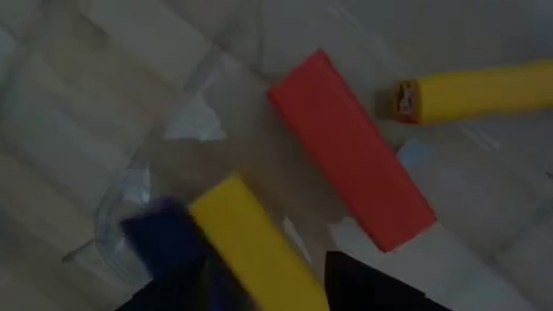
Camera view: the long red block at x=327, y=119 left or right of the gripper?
right
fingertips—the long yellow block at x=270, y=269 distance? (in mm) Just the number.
35
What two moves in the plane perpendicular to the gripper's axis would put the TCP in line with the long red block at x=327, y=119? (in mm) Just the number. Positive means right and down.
[22, -39]
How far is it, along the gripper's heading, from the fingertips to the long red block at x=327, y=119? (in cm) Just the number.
3.3
